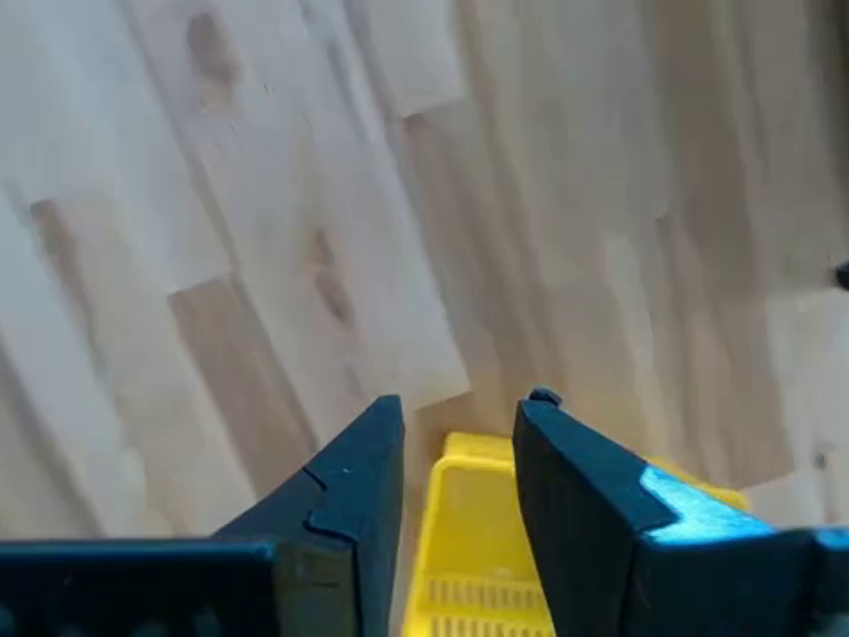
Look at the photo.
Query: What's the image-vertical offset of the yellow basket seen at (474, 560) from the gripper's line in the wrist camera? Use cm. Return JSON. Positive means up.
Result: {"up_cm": -19}
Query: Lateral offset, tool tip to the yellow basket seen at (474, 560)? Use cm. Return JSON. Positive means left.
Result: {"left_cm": -3}
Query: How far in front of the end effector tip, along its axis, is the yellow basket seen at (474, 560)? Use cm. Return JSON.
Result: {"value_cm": 17}
